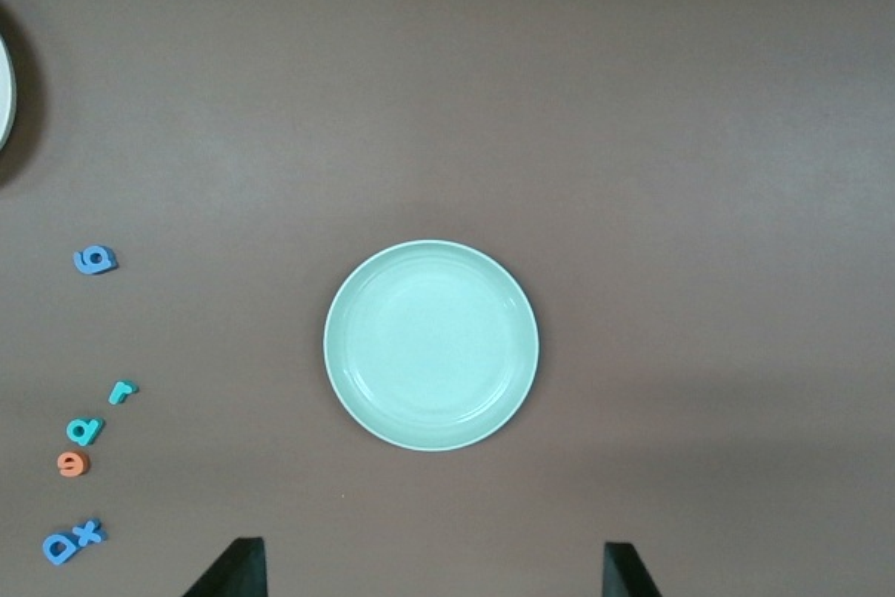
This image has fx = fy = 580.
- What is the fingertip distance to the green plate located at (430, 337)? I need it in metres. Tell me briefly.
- Straight-line range from the fingertips to the green plate located at (430, 337): 0.39 m.
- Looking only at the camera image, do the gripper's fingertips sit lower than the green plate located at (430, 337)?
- Yes.
